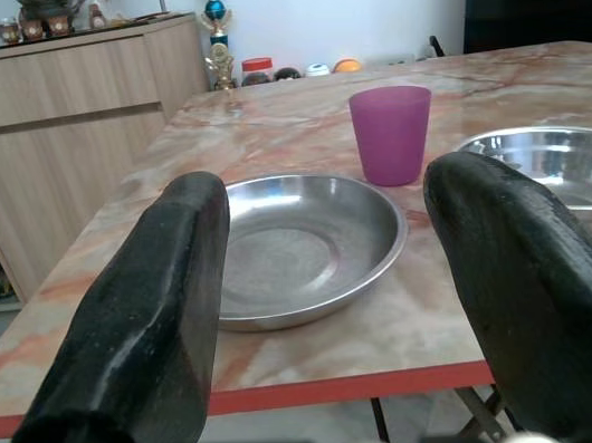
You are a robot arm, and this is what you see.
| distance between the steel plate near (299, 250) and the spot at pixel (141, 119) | 0.814 m |
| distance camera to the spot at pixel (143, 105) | 1.010 m |
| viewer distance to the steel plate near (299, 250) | 0.346 m |
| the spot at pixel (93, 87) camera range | 0.985 m |
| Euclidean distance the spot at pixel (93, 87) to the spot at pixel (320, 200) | 0.815 m |
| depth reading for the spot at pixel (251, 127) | 0.680 m |
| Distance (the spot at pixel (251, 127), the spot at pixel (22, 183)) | 0.749 m |
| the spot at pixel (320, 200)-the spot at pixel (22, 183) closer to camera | the spot at pixel (320, 200) |
